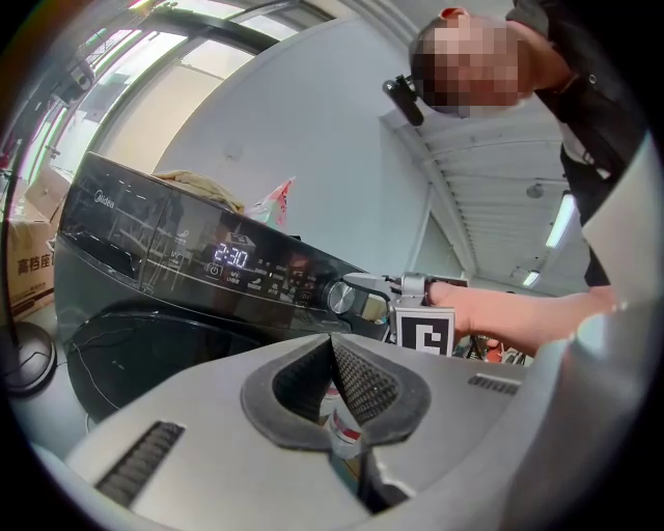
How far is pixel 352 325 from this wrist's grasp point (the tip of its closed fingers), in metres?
0.141

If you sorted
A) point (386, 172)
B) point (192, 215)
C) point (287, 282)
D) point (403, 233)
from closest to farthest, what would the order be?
1. point (192, 215)
2. point (287, 282)
3. point (386, 172)
4. point (403, 233)

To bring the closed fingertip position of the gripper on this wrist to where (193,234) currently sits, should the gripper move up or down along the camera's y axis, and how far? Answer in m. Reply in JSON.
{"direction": "up", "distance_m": 0.084}

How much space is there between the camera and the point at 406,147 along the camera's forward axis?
143.1cm

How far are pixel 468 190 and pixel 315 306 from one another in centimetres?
275.2

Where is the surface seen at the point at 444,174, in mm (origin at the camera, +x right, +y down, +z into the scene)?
(1605, -1200, 1719)

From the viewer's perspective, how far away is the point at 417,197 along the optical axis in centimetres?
166.6

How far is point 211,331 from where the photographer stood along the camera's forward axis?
166 millimetres

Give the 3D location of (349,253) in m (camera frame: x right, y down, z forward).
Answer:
(0.160, -0.058, 1.255)

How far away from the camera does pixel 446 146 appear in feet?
4.317

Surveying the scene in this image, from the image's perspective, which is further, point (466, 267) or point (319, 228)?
point (466, 267)

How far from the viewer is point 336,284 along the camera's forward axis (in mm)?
263

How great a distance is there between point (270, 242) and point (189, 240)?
10.2 cm

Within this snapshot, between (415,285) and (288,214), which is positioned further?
(288,214)

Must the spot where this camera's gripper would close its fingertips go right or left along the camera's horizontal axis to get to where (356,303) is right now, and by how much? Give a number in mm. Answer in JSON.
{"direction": "right", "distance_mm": 45}

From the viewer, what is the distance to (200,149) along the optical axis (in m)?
0.609

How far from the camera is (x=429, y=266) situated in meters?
2.309

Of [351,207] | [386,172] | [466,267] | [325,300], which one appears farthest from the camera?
[466,267]

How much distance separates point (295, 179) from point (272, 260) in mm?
903

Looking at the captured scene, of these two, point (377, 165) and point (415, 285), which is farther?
point (377, 165)

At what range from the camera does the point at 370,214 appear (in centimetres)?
130.6

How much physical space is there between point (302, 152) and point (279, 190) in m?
0.668

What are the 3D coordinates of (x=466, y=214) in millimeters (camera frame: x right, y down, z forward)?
(2455, -835, 2205)

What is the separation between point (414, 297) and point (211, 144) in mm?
1140

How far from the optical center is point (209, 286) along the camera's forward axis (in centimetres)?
16.5

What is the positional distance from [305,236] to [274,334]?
0.869 metres

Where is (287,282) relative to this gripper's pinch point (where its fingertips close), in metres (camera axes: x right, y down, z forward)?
(-0.069, -0.021, 0.113)
